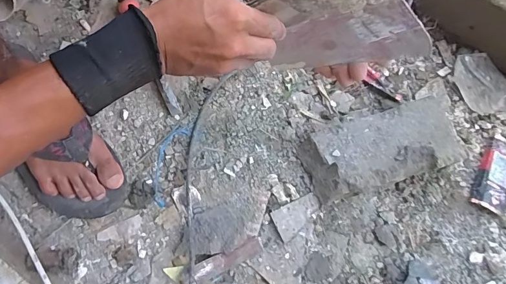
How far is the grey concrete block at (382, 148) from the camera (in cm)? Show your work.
Edges: (308, 172), (452, 123)
Actual size ≈ 22.3 cm
Apparent size = √((452 - 308)² + (172 - 123)²) = 152 px
Focal length ≈ 360 px
Depth = focal length × actual size / apparent size = 360 × 22.3 / 152 = 52.8 cm
